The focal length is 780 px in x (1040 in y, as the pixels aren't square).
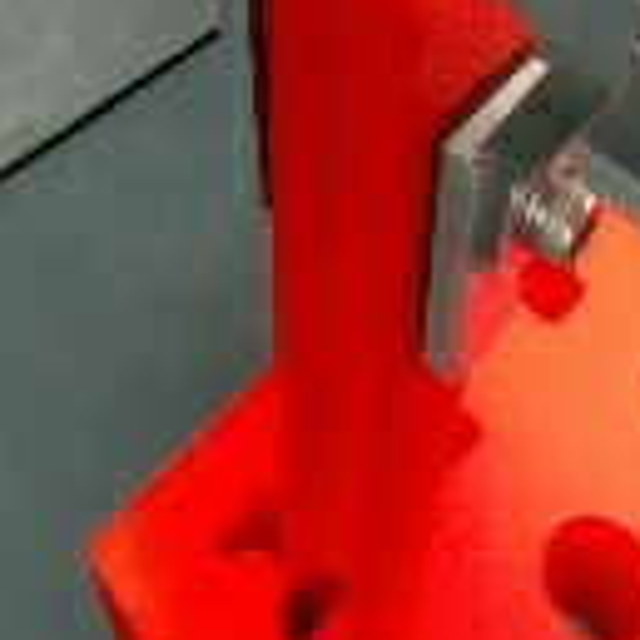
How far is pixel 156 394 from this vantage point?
341 mm

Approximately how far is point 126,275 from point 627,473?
0.780 ft

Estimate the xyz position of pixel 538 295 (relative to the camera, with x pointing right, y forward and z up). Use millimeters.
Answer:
(85, 301, 7)

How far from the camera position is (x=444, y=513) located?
251 millimetres

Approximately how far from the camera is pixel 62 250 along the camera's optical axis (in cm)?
38.7

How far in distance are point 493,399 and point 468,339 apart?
15.1 cm

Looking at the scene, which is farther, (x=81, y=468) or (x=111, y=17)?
(x=111, y=17)

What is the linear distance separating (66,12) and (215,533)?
0.904ft

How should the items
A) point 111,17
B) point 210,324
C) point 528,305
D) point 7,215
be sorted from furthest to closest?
1. point 111,17
2. point 7,215
3. point 210,324
4. point 528,305

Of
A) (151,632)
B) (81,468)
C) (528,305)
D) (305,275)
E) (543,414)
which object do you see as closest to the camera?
(305,275)

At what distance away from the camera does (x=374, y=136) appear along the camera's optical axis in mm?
127

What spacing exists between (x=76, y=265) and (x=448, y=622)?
235 millimetres

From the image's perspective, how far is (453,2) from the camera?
121 mm

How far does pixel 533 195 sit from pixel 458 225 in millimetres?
12

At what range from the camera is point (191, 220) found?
0.397m

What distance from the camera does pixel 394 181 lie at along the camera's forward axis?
0.415 feet

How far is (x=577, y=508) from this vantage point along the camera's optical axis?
25.2 centimetres

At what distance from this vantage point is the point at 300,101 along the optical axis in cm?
13.3

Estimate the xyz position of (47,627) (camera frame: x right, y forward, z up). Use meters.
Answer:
(-0.102, 0.285, -0.086)

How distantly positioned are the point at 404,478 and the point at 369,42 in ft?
0.247

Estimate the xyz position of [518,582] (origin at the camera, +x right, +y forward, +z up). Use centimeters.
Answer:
(6.2, 23.8, -6.2)

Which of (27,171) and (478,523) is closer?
(478,523)

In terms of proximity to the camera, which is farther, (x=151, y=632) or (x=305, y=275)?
(x=151, y=632)
